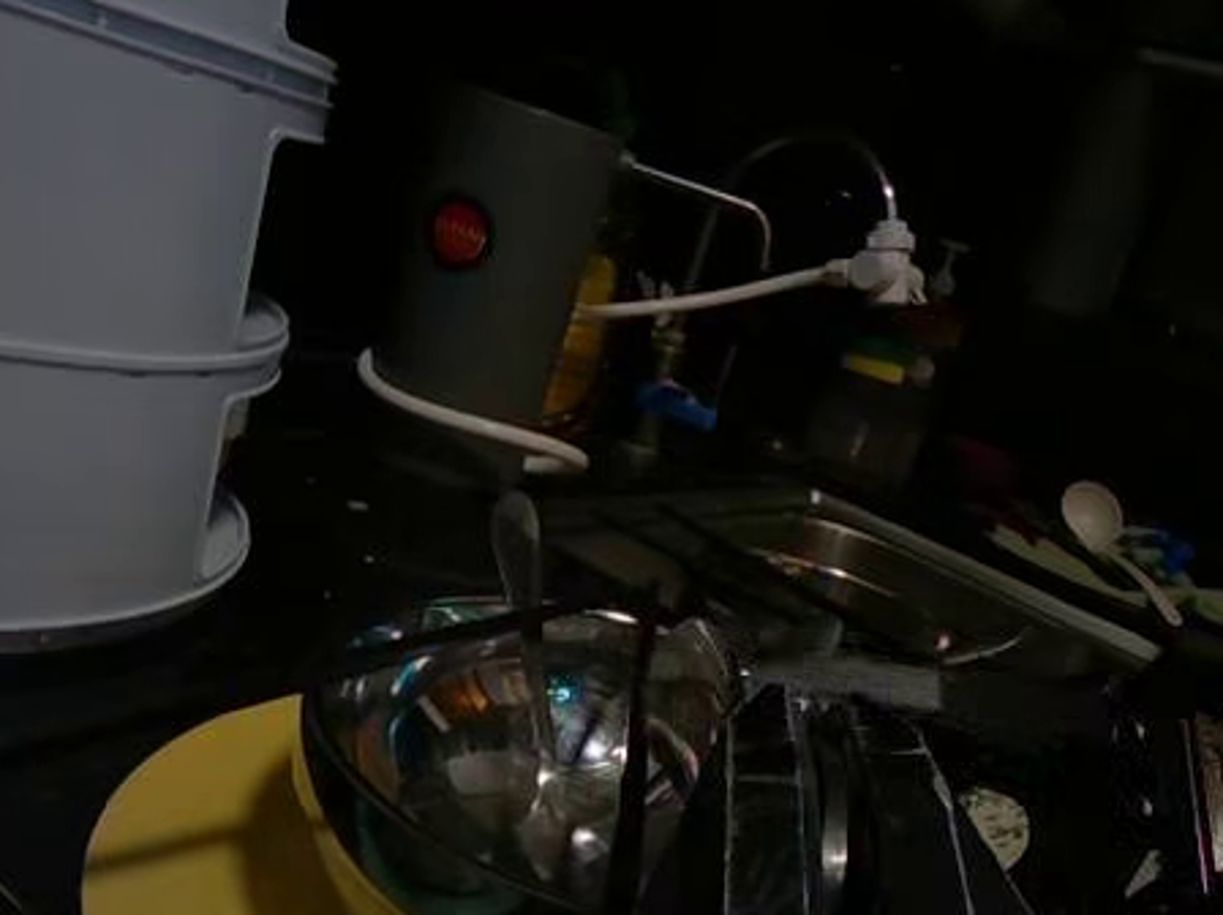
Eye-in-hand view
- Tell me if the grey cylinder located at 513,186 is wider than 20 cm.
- No
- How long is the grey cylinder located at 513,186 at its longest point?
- 18.2 cm
